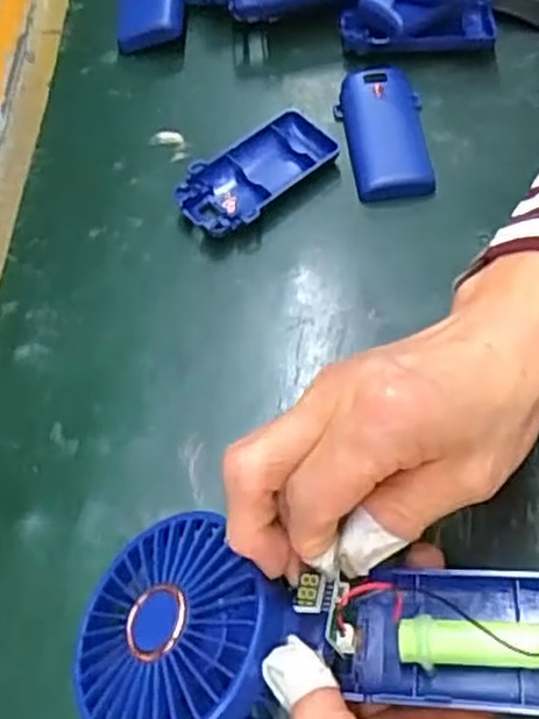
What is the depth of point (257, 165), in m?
0.422
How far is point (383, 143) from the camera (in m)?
0.436
